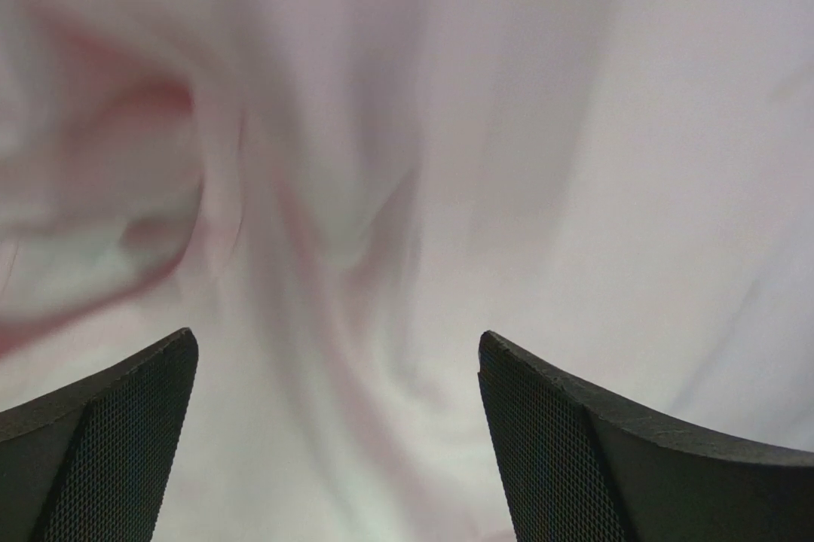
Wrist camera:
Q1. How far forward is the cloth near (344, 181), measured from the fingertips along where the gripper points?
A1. 4.4cm.

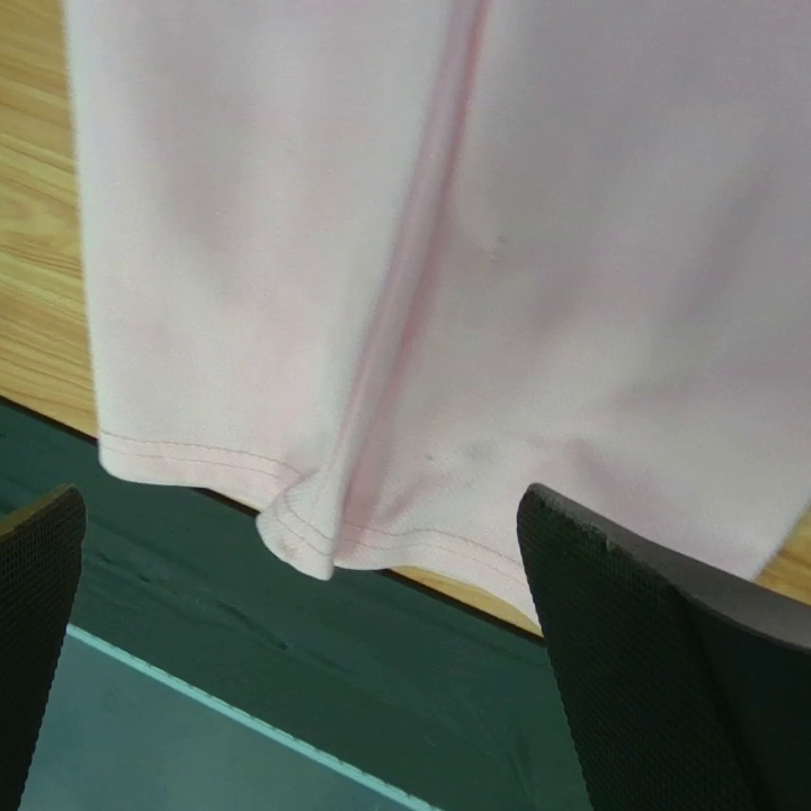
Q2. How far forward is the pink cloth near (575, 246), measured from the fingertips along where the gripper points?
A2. 6.1cm.

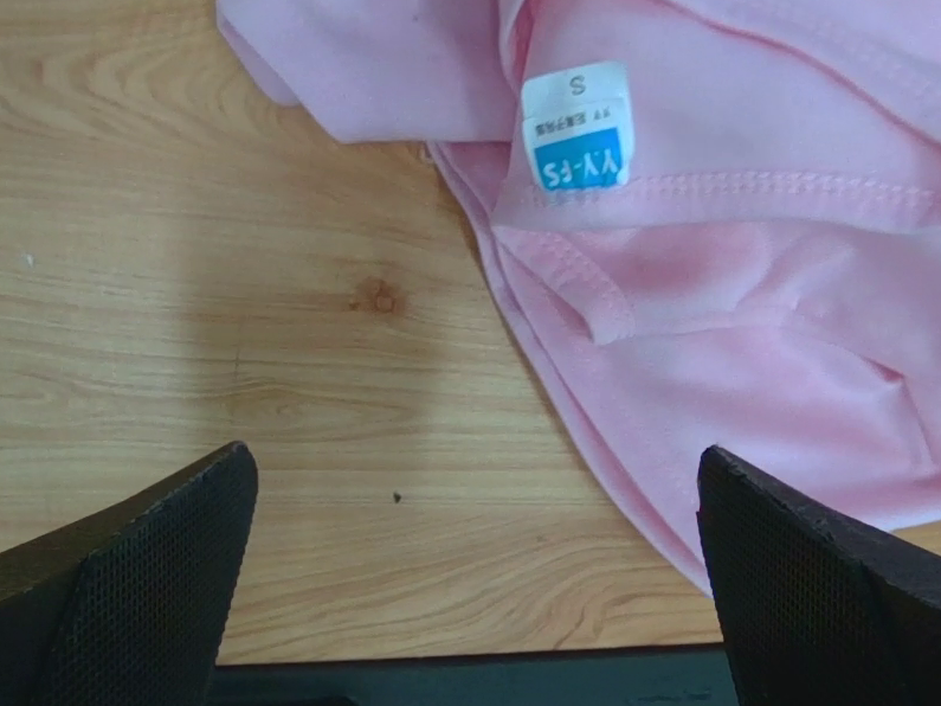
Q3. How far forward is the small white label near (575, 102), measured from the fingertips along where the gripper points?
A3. 8.0cm.

